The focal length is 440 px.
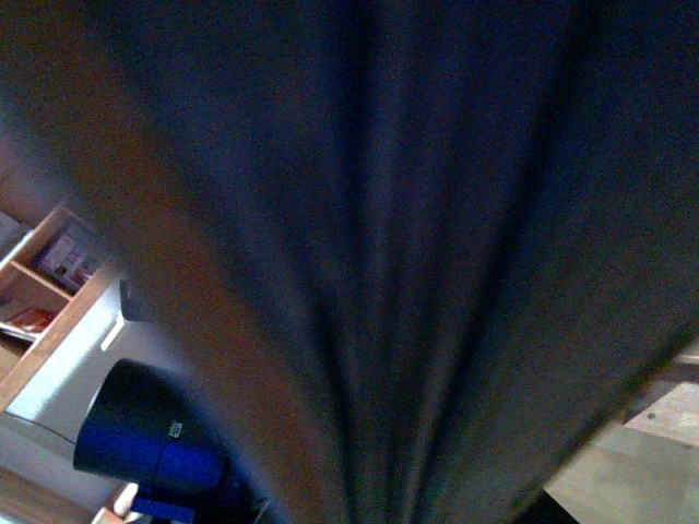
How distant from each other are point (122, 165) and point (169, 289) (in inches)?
0.85

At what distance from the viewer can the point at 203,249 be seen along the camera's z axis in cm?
7.0

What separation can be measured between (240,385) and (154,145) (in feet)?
0.136

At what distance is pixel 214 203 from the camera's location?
6.9cm

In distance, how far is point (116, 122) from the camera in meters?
0.070

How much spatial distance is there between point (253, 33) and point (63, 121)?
34 millimetres

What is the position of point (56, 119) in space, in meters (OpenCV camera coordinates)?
(-0.047, -0.024, 0.069)

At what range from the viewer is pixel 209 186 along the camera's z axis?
0.069 metres

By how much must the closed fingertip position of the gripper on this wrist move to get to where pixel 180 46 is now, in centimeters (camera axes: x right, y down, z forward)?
(-3.4, -5.7, -3.3)

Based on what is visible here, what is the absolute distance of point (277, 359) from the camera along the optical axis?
0.071 m

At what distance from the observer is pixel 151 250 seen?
2.77 inches

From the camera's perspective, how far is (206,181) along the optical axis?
0.227ft

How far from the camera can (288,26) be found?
67 mm

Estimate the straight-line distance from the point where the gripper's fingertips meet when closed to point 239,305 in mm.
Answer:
43

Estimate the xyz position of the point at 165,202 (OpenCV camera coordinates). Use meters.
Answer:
(-0.030, -0.011, 0.070)

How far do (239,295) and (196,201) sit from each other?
0.66 inches

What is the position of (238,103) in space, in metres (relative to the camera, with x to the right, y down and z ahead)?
(-0.017, -0.026, 0.068)

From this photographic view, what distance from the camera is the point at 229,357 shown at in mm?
71
